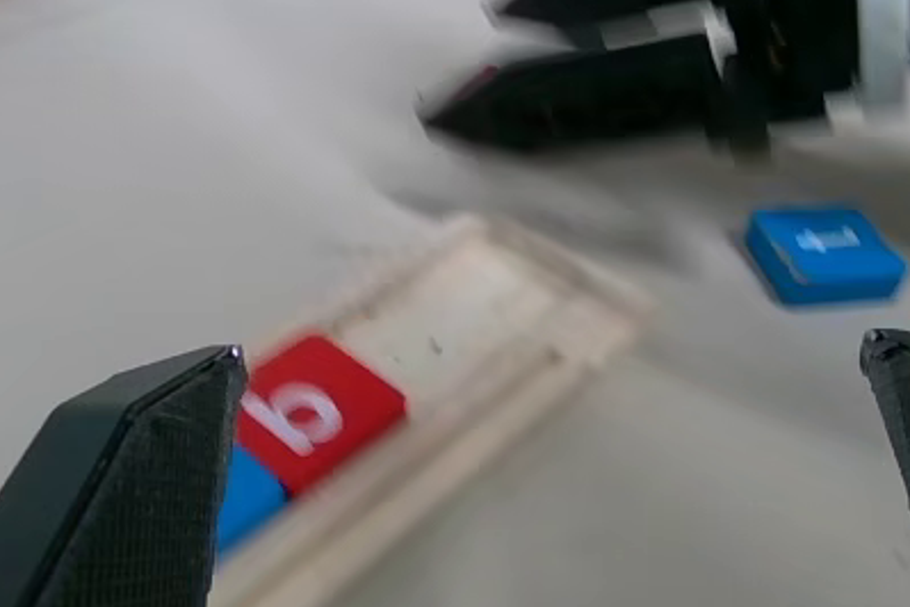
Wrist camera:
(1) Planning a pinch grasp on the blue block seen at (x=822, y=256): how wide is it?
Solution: approximately 35 mm
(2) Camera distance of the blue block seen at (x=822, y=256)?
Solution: approximately 220 mm
